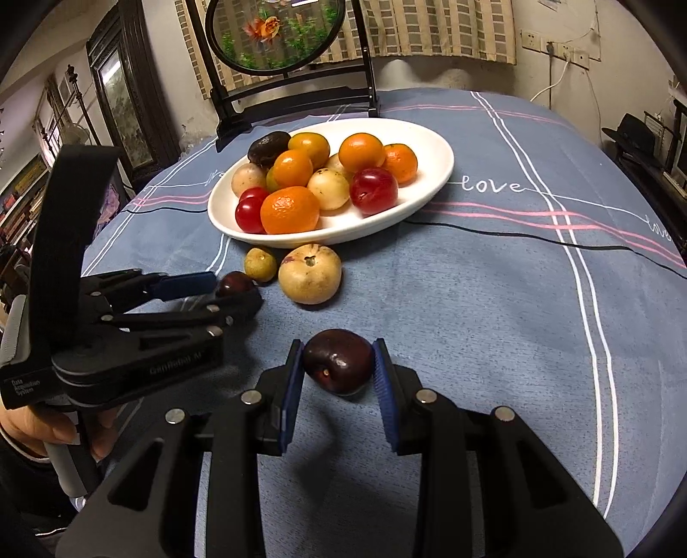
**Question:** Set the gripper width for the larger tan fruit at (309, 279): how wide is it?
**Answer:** I'd say 3.9 centimeters.

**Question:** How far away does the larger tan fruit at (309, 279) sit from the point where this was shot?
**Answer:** 15.6 centimeters from the camera.

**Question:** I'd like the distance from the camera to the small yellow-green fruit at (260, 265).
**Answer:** Maybe 18.3 centimeters.

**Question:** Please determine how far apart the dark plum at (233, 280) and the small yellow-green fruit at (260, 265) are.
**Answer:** I'd say 2.3 centimeters.

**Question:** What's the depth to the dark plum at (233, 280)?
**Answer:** Looks like 16.9 centimeters.

